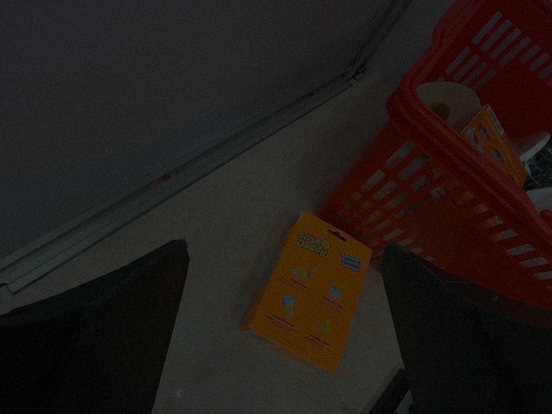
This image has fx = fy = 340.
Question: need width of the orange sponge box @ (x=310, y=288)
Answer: 0.103 metres

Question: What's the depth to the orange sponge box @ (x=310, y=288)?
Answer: 0.368 metres

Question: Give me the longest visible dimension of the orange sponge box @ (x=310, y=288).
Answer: 0.153 metres

